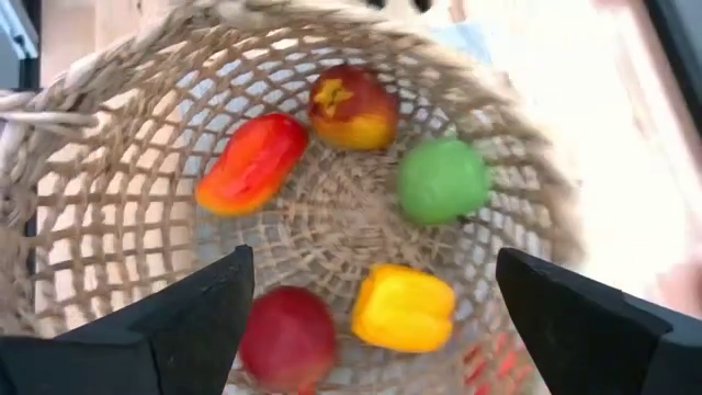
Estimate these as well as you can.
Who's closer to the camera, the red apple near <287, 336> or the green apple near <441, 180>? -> red apple
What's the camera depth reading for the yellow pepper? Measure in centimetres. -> 27.6
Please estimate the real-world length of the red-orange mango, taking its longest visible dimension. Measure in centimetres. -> 10.1
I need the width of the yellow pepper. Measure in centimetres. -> 7.9
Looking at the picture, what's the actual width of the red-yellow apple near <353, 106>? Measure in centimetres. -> 7.6
